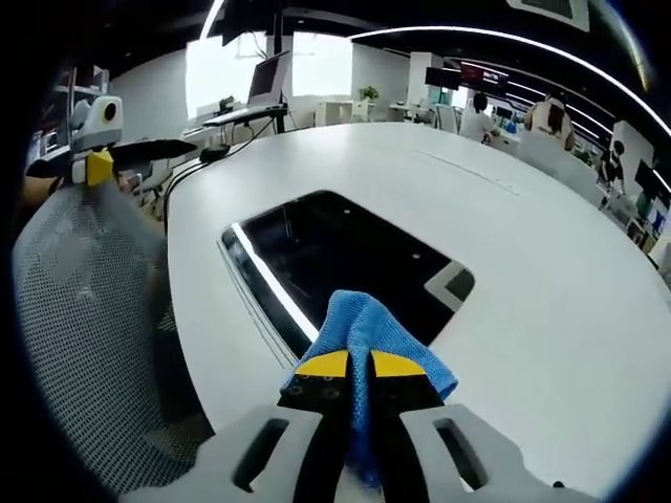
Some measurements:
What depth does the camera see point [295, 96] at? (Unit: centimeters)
387.4
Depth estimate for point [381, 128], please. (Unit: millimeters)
807
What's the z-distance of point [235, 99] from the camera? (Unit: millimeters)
2080
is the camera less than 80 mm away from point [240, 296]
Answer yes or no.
no
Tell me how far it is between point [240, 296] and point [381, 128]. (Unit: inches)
34.6
